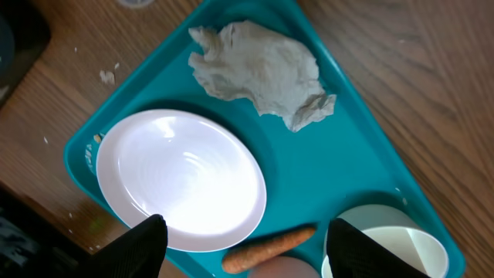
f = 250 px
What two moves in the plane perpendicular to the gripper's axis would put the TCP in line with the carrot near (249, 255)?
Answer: 0.3 centimetres right and 18.4 centimetres down
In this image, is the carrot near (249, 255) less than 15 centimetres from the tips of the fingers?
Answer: nope
